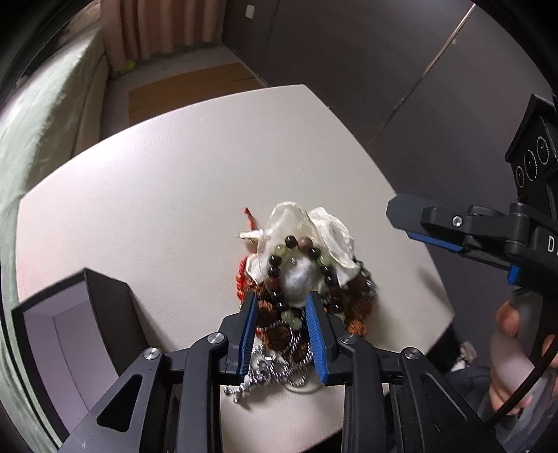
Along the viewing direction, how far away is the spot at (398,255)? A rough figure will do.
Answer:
Roughly 185 mm.
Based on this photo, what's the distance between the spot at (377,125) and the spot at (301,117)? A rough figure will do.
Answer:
Just about 439 mm.
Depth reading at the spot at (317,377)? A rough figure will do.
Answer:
Depth: 139 mm.
